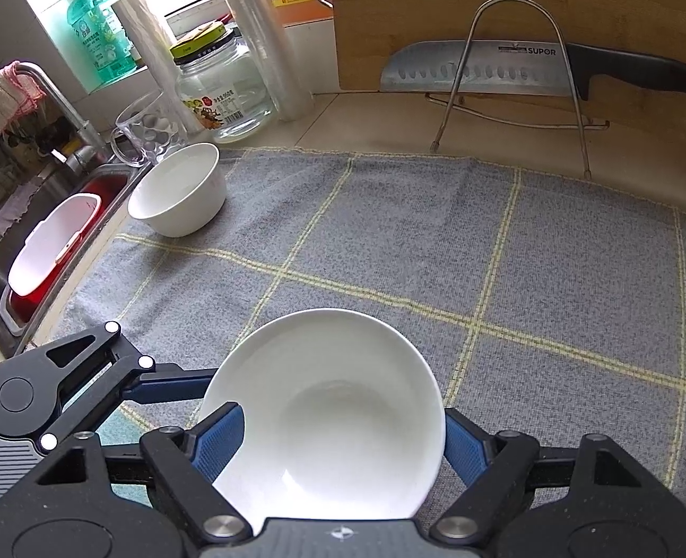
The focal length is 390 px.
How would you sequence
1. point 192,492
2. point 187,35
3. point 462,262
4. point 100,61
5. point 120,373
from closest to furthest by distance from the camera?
point 192,492 < point 120,373 < point 462,262 < point 187,35 < point 100,61

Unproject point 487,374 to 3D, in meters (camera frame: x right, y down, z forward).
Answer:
(0.086, 0.055, 0.217)

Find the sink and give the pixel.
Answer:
(0, 274)

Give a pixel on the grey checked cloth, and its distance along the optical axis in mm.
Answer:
(408, 232), 295 mm

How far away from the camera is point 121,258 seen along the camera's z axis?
1.301 feet

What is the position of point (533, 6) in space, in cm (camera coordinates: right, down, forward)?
(13.7, -20.4, 21.4)

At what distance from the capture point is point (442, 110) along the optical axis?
393 mm

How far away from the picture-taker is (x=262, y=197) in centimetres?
36.5

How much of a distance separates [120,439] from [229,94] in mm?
384

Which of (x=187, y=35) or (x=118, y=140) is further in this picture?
(x=118, y=140)

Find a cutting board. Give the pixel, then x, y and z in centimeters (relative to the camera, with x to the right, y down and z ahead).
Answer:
[514, 9], at (13.3, -21.7, 23.7)

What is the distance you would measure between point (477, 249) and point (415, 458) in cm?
18.3

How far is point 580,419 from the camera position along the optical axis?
18.3cm

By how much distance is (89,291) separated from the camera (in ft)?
1.235

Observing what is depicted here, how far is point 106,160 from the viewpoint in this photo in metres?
0.621

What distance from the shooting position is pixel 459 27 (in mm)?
272

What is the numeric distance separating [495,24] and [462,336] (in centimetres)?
24.6

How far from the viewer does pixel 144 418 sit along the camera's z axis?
263 mm

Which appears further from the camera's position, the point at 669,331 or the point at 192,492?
the point at 669,331

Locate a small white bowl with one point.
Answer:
[179,189]

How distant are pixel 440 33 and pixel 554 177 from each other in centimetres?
15.5

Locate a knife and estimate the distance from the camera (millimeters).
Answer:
[514, 70], 265 millimeters
